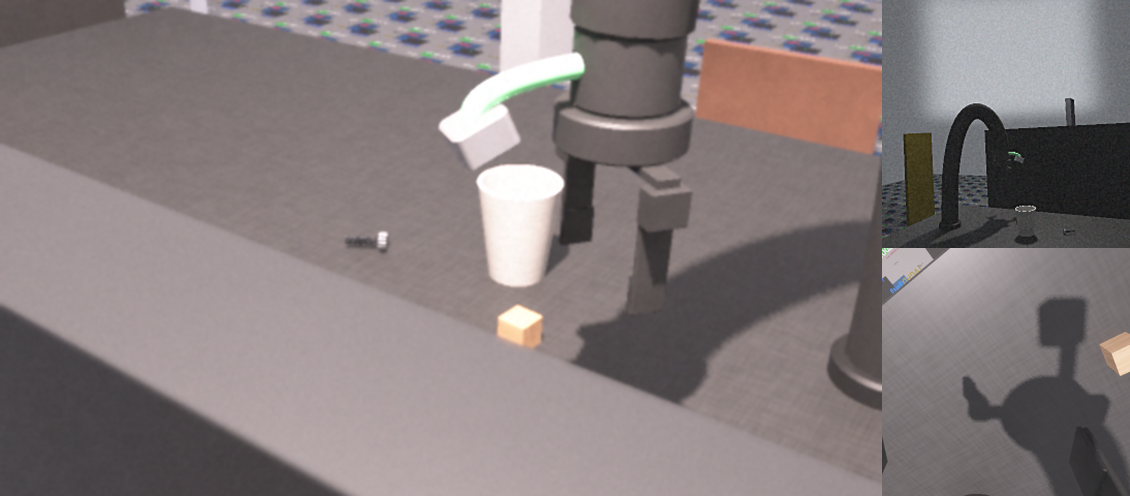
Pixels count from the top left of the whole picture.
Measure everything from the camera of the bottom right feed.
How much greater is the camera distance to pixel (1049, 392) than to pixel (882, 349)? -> 3.7 centimetres
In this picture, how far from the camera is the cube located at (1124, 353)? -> 22.8 centimetres
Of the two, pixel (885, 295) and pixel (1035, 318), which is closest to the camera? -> Pixel (1035, 318)
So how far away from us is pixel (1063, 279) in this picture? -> 22.1 centimetres
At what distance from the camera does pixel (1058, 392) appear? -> 27.0 centimetres
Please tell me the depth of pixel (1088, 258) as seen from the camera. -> 21.5 centimetres
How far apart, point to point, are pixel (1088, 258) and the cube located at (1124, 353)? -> 8.9 centimetres
